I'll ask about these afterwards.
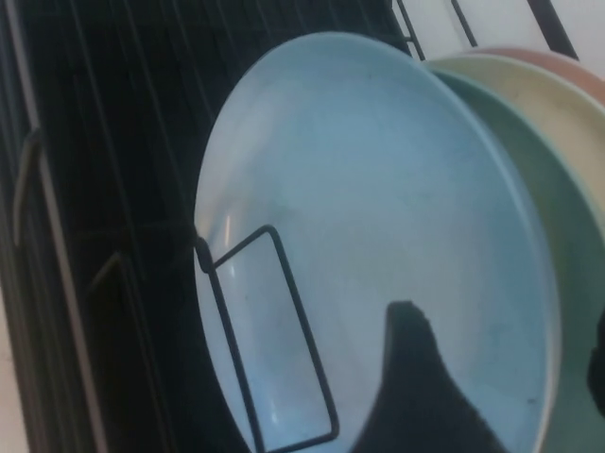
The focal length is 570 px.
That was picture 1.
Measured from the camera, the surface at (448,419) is 2.8 inches away.
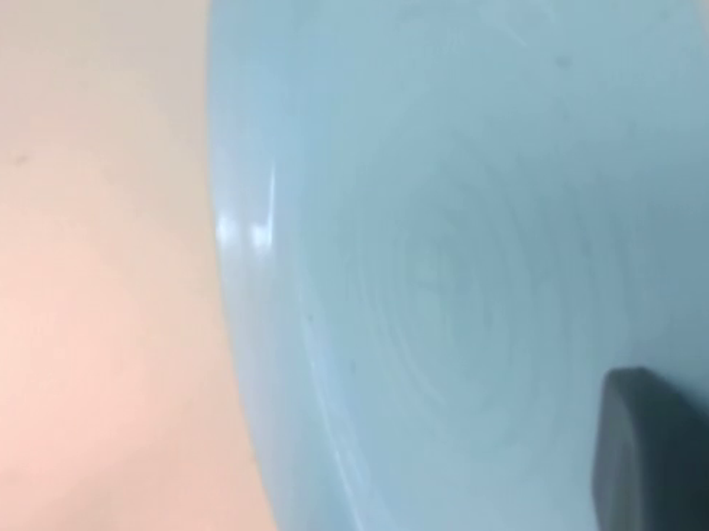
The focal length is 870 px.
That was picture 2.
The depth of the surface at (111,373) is 19.2 inches.
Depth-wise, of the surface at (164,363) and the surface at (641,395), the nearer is the surface at (641,395).
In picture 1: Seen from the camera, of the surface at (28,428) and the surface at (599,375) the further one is the surface at (28,428).
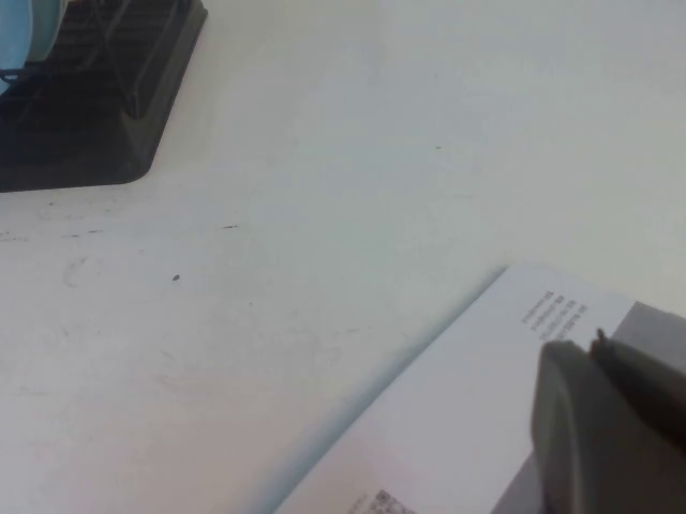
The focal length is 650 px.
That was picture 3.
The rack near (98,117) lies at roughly 15.9 inches from the camera.
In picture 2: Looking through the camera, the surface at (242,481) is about 17.6 inches away.
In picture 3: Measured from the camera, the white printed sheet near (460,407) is 10.4 inches away.
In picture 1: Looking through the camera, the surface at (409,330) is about 3.9 inches away.
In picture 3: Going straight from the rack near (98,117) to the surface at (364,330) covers 8.8 inches.
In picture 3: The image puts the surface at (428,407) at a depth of 10.4 inches.
